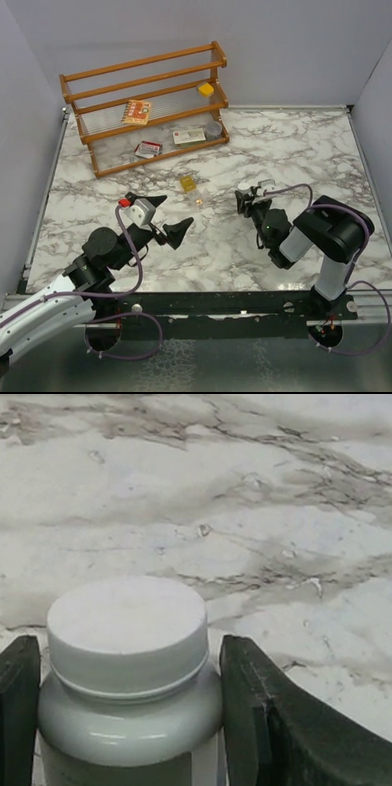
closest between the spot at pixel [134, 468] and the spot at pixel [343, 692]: The spot at pixel [343, 692].
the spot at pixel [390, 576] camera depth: 26 cm.
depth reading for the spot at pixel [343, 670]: 23 cm.
